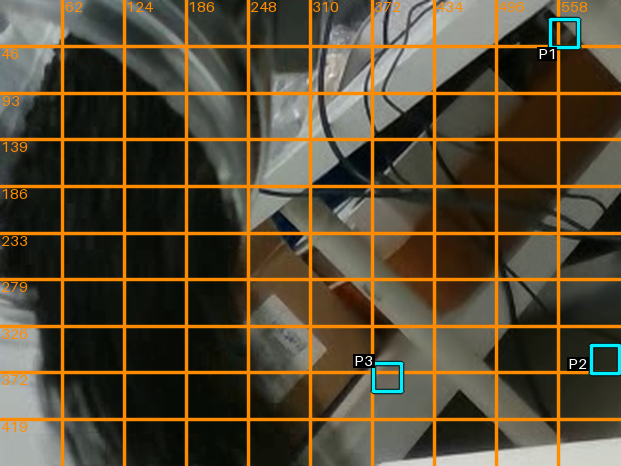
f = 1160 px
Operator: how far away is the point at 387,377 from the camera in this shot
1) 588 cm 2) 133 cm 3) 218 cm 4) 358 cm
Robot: 2
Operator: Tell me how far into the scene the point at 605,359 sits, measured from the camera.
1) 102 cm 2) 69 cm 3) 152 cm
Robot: 3
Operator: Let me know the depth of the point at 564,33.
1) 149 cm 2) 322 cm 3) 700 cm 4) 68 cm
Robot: 1
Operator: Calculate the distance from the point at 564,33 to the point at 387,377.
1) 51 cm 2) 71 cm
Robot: 1
